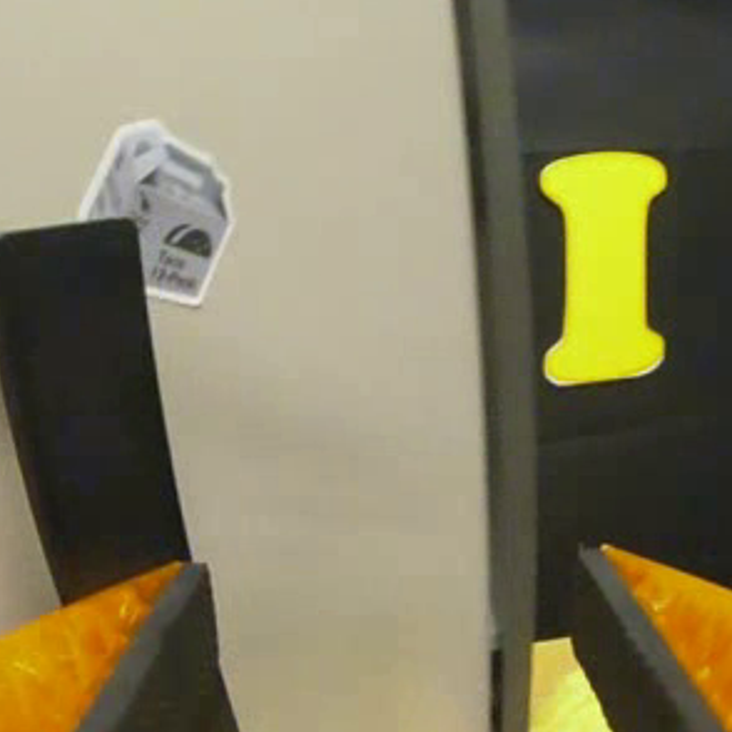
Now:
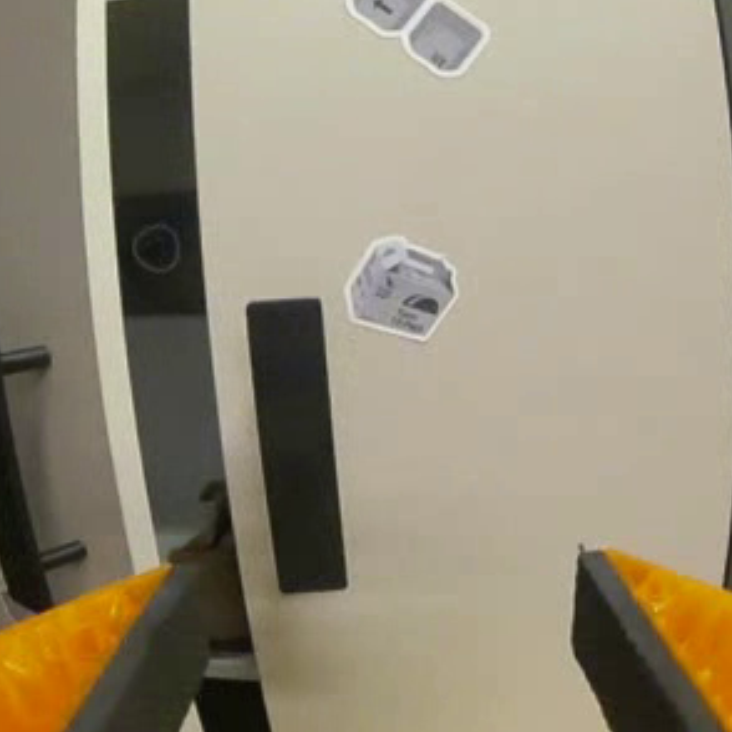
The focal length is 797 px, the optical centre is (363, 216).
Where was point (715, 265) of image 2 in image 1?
[443, 186]
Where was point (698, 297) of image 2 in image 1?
[422, 223]
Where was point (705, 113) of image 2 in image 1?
[429, 12]
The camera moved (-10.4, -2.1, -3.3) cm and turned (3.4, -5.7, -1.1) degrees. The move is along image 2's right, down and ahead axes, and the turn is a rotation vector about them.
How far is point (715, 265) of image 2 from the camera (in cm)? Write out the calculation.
In image 1: (443, 186)
Lens distortion: too large to triangulate
Depth by eye ≈ 35.9 cm
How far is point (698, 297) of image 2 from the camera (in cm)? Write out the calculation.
In image 1: (422, 223)
Lens distortion: too large to triangulate
Depth by eye ≈ 35.9 cm
